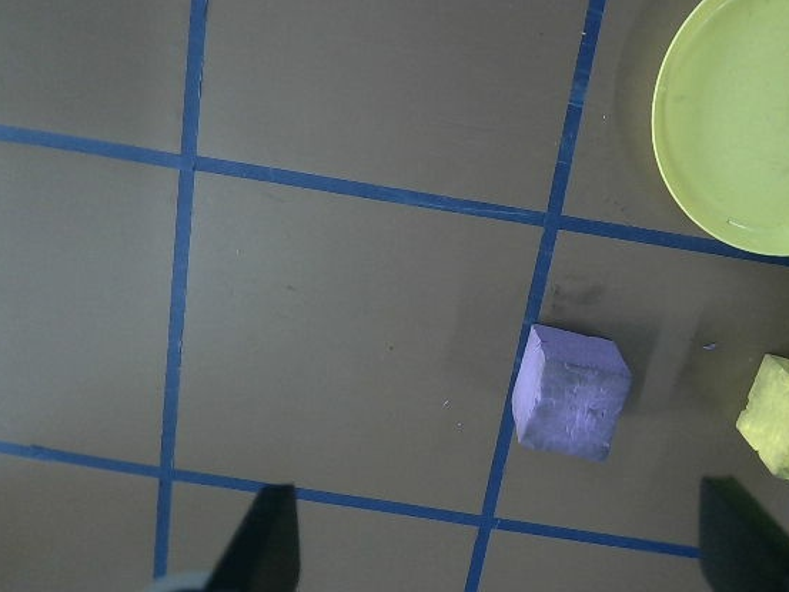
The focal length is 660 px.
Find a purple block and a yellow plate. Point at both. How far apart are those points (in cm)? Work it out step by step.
Purple block: pixel (572, 385), depth ≈ 40.9 cm
Yellow plate: pixel (775, 99), depth ≈ 41.2 cm
Difference across the image ≈ 21.9 cm
Depth difference = 41.2 - 40.9 = 0.3 cm
Distance = √(difference across the image² + depth difference²) = √(21.9² + 0.3²) = 21.9 cm
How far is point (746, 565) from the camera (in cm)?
12.2
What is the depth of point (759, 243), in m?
0.426
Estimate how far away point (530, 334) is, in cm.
45.7
